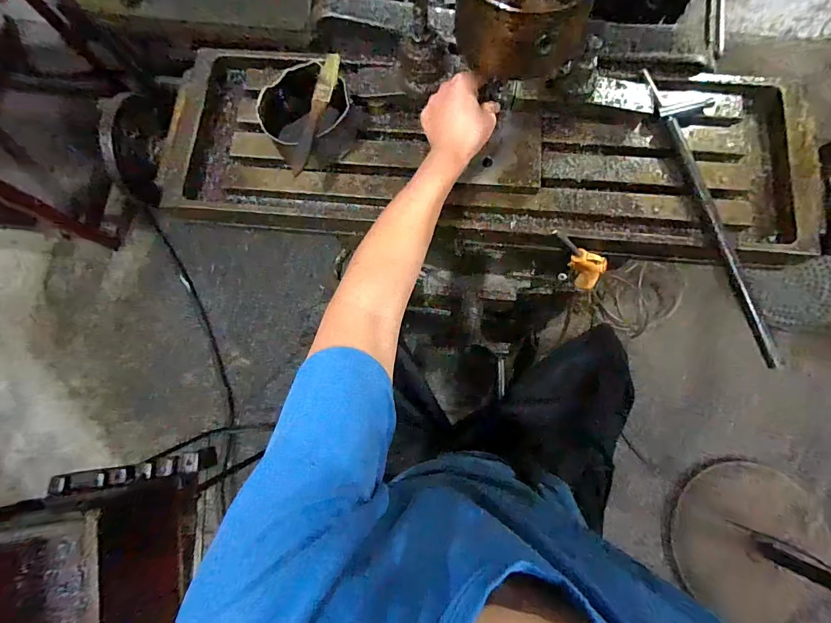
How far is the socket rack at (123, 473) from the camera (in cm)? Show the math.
Edge pixels: (46, 490), (217, 457)
True size across the view ≈ 27.2 cm
Size in pixels = √((217 - 46)² + (490 - 457)²) = 174 px
Focal length ≈ 400 px
Depth = focal length × true size / size in pixels = 400 × 27.2 / 174 = 62.5 cm
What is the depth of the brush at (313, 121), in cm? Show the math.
Edge pixels: (336, 53), (293, 175)
True size across the view ≈ 14.6 cm
Size in pixels = √((336 - 293)² + (175 - 53)²) = 129 px
Depth = focal length × true size / size in pixels = 400 × 14.6 / 129 = 45.3 cm
